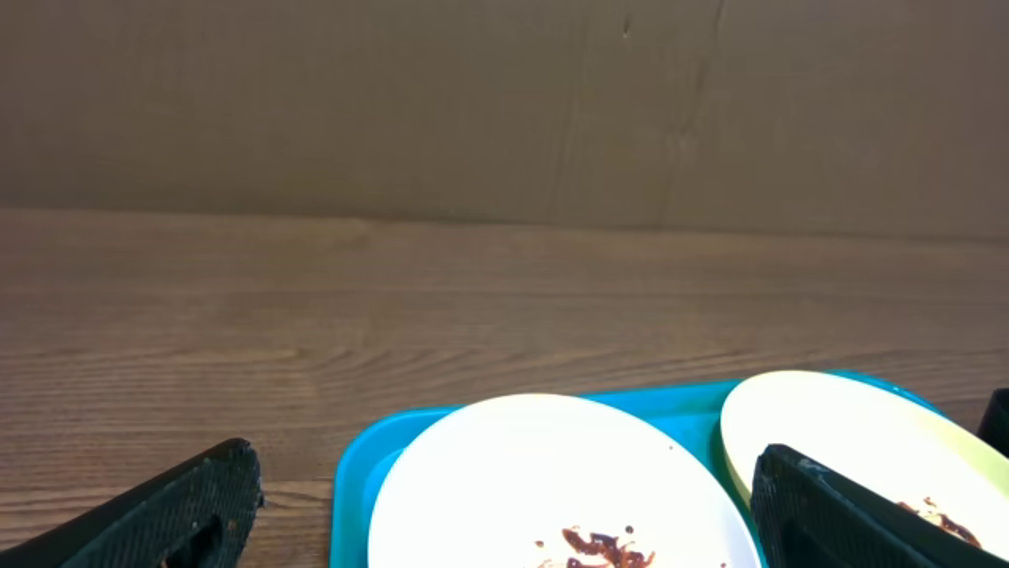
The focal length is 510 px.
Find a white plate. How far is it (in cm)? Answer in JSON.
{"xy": [538, 464], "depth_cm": 30.0}
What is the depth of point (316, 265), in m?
0.490
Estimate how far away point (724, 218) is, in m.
0.653
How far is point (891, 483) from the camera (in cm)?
31.7
